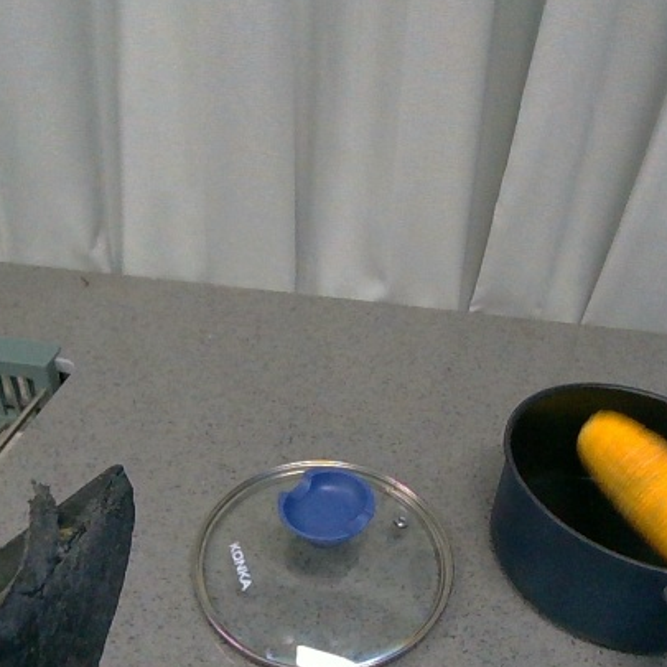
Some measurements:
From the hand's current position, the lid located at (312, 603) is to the left.
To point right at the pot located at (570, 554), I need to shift 0.12 metres to the right and 0.21 metres down.
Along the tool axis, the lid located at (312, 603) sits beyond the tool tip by 0.20 metres.
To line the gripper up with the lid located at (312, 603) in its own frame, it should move 0.03 metres to the left and 0.26 metres down.
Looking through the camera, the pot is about 0.37 metres away.
